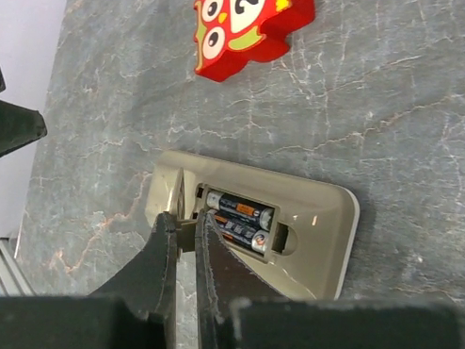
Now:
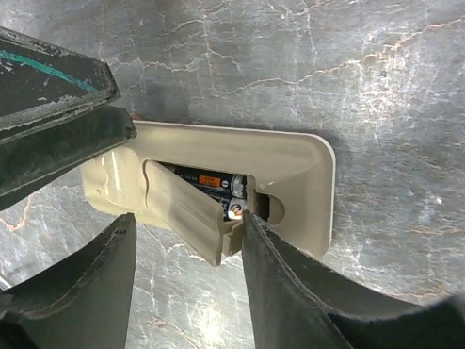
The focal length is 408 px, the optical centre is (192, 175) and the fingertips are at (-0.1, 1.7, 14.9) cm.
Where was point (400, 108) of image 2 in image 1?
[391, 173]
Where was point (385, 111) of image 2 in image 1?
[378, 175]
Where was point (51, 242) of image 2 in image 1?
[95, 285]
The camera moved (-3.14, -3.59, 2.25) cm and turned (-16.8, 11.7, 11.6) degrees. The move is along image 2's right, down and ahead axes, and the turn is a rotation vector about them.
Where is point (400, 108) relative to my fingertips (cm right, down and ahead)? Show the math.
Match in image 1: (391, 173)
Lens distortion: small
Without the rotation = (391, 173) rotated by (16.8, -11.7, -11.6) degrees = (288, 23)
Parallax in x = 288 - 400 = -112 px
Pixels from centre = 288 - 192 = 96 px
Depth = (focal length * move right - pixels from centre * move ahead) / parallax = (408 * (-3.14) - 96 * 2.25) / (-112) = (-1281.12 - 216) / (-112) = -1497.12 / (-112) = 13.4 cm
Right of the camera = (x - centre x) * depth / focal length = (400 - 192) * 13.4 / 408 = 6.8 cm
Down from the camera = (y - centre y) * depth / focal length = (108 - 175) * 13.4 / 408 = -2.2 cm
Offset = (right, down, depth) - fingertips = (6.8, -2.2, 13.4) - (-0.1, 1.7, 14.9) = (6.9, -3.9, -1.5) cm
Between the fingers? no
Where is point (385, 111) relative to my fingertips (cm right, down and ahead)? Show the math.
Match in image 1: (378, 175)
Lens distortion: small
Without the rotation = (378, 175) rotated by (16.8, -11.7, -11.6) degrees = (276, 27)
Parallax in x = 276 - 385 = -109 px
Pixels from centre = 276 - 192 = 84 px
Depth = (focal length * move right - pixels from centre * move ahead) / parallax = (408 * (-3.14) - 84 * 2.25) / (-109) = (-1281.12 - 189) / (-109) = -1470.12 / (-109) = 13.5 cm
Right of the camera = (x - centre x) * depth / focal length = (385 - 192) * 13.5 / 408 = 6.4 cm
Down from the camera = (y - centre y) * depth / focal length = (111 - 175) * 13.5 / 408 = -2.1 cm
Offset = (right, down, depth) - fingertips = (6.4, -2.1, 13.5) - (-0.1, 1.7, 14.9) = (6.5, -3.8, -1.4) cm
Between the fingers? no
